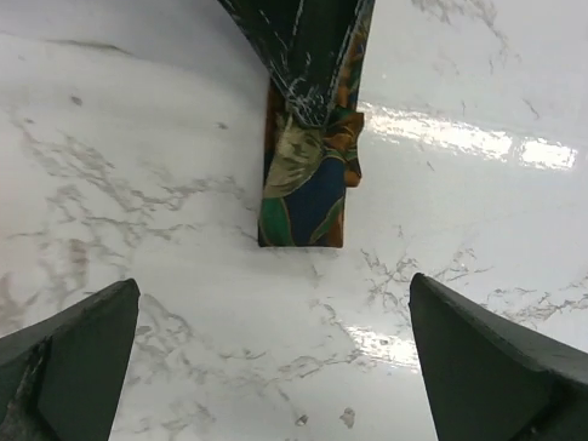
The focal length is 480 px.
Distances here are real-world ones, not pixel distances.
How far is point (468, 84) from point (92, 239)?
8.50 inches

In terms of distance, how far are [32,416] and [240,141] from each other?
0.611 ft

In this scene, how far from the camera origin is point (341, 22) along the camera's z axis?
19.6cm

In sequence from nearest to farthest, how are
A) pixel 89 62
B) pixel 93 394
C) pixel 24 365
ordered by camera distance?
pixel 24 365, pixel 93 394, pixel 89 62

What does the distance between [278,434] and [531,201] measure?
184 millimetres

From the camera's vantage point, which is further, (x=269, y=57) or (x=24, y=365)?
(x=269, y=57)

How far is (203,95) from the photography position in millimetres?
251

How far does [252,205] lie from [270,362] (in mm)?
85

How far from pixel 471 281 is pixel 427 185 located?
0.184ft

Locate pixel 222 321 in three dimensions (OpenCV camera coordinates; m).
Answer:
(-0.038, 0.054, 0.254)

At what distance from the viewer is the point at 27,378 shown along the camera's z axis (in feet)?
0.27

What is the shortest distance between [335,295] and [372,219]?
1.76 inches

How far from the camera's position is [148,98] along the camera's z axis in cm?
25.1

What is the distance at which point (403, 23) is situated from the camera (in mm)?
253

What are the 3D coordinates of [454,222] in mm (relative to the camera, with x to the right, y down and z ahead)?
(85, 1, 255)

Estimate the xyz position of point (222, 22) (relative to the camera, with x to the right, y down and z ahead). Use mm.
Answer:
(-38, -104, 251)

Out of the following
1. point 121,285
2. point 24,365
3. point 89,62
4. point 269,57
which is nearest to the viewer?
point 24,365

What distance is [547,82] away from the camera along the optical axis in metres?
0.25

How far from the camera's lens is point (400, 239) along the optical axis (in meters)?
0.25

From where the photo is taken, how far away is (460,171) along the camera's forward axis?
0.835 ft

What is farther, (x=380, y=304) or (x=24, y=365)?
(x=380, y=304)

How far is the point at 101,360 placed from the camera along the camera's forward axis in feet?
0.38

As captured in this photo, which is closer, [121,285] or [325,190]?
[121,285]
